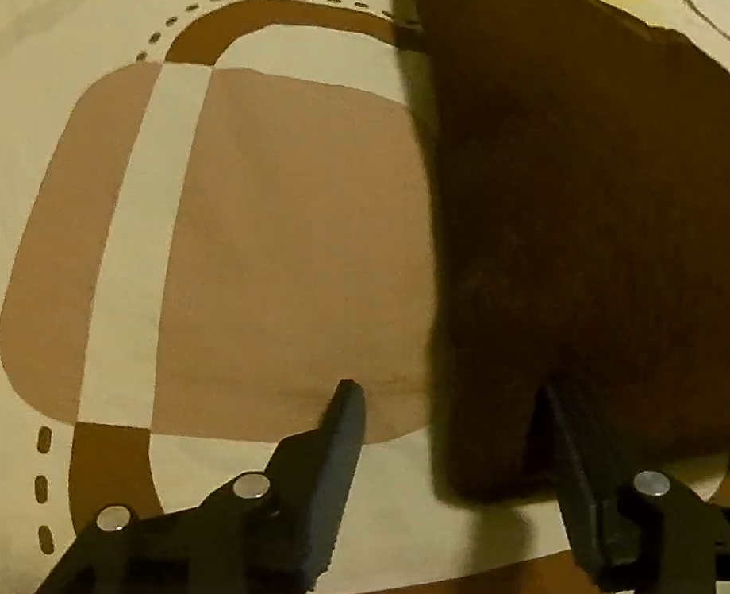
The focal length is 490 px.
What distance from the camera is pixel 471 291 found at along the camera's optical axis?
0.381 ft

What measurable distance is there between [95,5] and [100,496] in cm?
17.6

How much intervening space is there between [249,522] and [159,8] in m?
0.181

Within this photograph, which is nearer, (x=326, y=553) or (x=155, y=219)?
(x=326, y=553)

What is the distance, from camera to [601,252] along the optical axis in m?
0.120

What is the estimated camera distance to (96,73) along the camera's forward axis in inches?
5.32

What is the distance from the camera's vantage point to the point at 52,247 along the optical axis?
0.109 metres

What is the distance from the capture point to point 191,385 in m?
0.106

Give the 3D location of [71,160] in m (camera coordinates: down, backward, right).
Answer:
(-0.037, -0.120, -0.088)

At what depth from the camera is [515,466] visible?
0.105m

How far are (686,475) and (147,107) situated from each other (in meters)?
0.212

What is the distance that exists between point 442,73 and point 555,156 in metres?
0.053

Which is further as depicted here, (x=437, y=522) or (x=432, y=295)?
(x=432, y=295)

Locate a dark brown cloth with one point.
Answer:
(605, 214)

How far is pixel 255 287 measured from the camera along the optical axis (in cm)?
12.0

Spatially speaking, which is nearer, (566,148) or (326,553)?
(326,553)

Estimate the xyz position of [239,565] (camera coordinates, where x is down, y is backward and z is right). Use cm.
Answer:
(3.9, -6.3, -2.0)

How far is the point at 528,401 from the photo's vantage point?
4.20 inches
